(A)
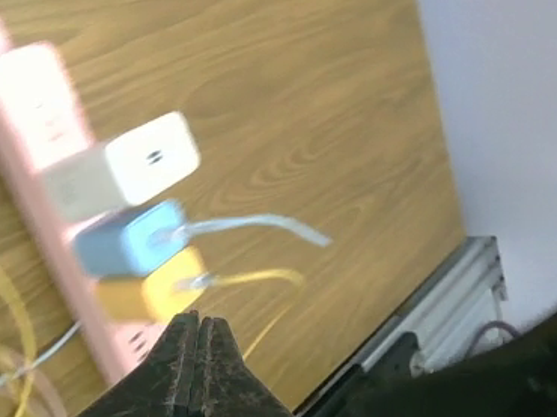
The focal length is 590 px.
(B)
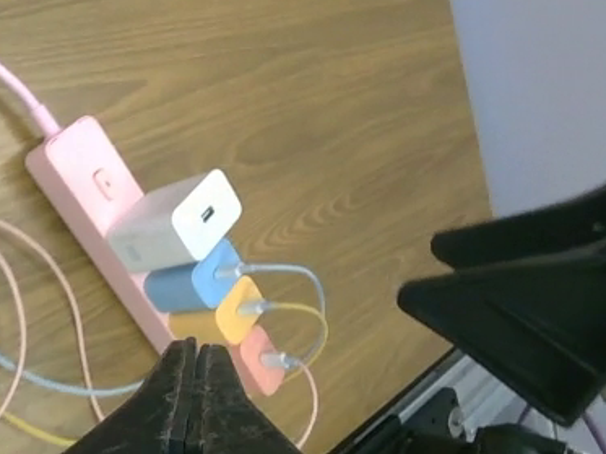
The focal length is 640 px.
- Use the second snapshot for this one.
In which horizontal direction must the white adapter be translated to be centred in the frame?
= right
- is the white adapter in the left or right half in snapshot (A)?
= left
